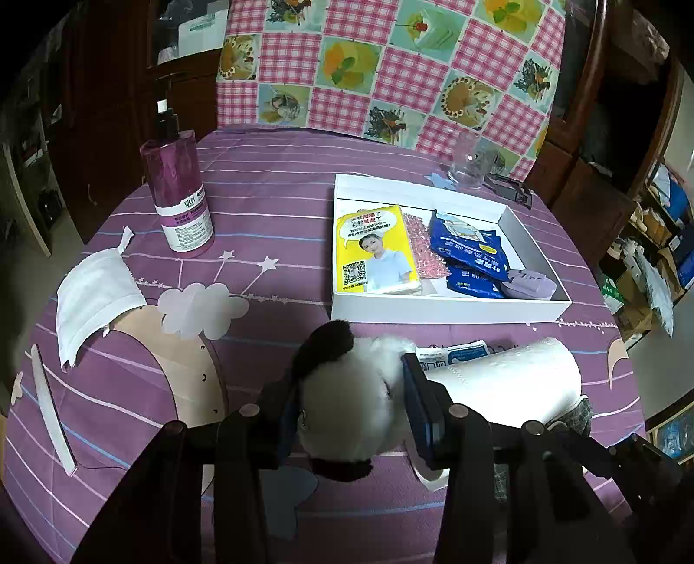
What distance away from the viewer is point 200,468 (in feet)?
0.197

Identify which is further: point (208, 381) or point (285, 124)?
point (285, 124)

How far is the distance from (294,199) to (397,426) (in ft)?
1.035

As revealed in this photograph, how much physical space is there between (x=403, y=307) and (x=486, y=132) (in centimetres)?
50.5

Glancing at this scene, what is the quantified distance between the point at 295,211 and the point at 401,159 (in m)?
0.288

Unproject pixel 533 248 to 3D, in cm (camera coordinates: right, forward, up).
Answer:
(24.5, 29.9, 5.8)

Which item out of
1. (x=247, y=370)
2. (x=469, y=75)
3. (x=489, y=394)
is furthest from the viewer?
(x=469, y=75)

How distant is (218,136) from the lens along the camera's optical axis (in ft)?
1.605

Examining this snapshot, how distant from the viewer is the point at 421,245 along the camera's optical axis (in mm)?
273

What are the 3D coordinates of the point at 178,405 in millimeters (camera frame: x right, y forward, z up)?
(-133, 157, -87)

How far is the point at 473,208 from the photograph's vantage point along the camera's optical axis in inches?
14.17

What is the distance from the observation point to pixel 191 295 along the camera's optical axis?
0.222m

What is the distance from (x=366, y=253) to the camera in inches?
9.10

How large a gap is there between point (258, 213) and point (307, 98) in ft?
1.149

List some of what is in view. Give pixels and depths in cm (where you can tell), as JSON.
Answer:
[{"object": "white box", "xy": [446, 310], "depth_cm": 22.0}, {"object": "checked cushion", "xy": [390, 65], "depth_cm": 37.0}, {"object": "pink pouch", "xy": [423, 247], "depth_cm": 27.1}, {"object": "white face mask", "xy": [98, 295]}, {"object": "glass cup", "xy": [470, 162]}, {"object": "black clip", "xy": [515, 188]}]

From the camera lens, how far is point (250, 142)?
47.5 centimetres

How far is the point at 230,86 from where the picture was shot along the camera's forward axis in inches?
16.54

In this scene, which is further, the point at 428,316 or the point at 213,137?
the point at 213,137
